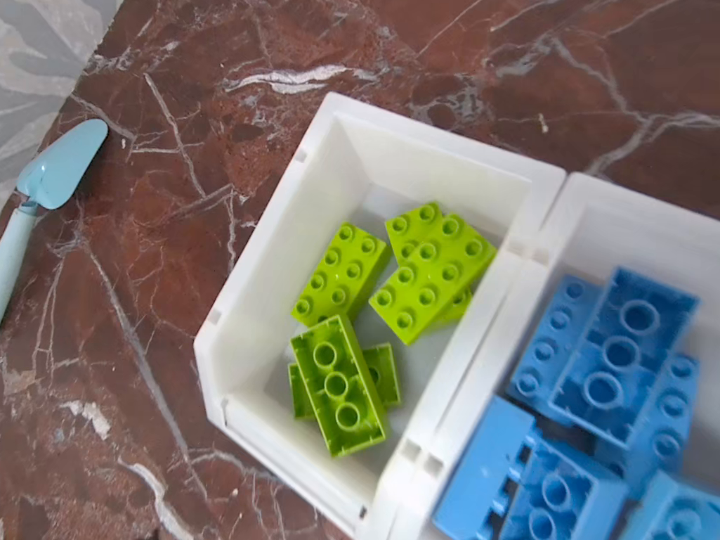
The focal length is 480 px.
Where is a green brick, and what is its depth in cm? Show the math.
Pixel: (343, 279)
Opposite edges: (318, 323), (370, 234)
Size in pixels = √((370 - 318)² + (323 - 234)²) = 103 px
Real size ≈ 5.7 cm
Depth = focal length × real size / size in pixels = 480 × 5.7 / 103 = 26.6 cm
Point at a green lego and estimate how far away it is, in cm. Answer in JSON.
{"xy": [334, 370], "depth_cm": 25.3}
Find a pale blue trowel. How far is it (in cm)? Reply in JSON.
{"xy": [48, 179], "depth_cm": 39.6}
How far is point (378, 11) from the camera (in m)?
0.341
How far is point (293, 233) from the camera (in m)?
0.257
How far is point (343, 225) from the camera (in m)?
0.290
